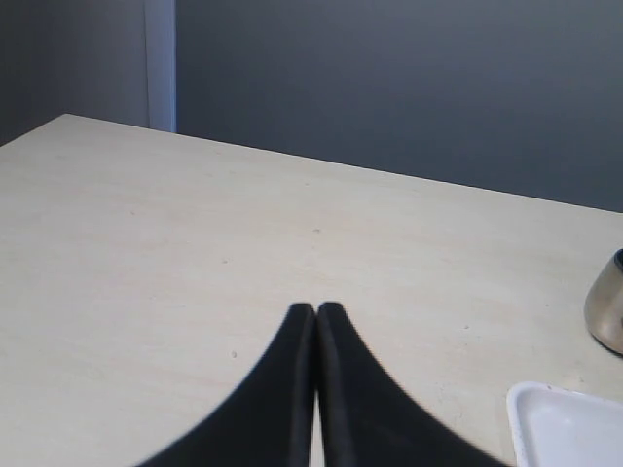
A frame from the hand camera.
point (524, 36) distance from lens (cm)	83.1
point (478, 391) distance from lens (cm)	37.3
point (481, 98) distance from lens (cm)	89.5
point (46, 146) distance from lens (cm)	63.7
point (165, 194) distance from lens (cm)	57.2
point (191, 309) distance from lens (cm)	40.6
